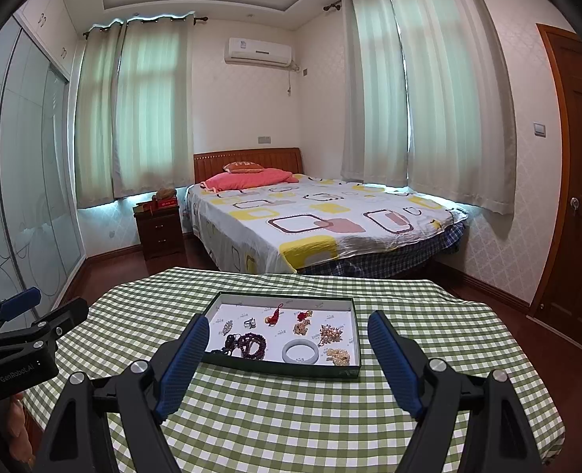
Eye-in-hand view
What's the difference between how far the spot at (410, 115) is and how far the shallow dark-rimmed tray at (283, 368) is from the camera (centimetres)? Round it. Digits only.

123

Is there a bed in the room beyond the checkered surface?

Yes, there is

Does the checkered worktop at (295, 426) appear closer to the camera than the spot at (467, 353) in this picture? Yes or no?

yes

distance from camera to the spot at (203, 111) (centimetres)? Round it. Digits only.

238

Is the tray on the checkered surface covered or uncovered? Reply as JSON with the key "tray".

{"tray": "uncovered"}

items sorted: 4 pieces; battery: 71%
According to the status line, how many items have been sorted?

4 pieces

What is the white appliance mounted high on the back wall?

An air conditioner

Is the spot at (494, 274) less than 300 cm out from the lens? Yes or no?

yes

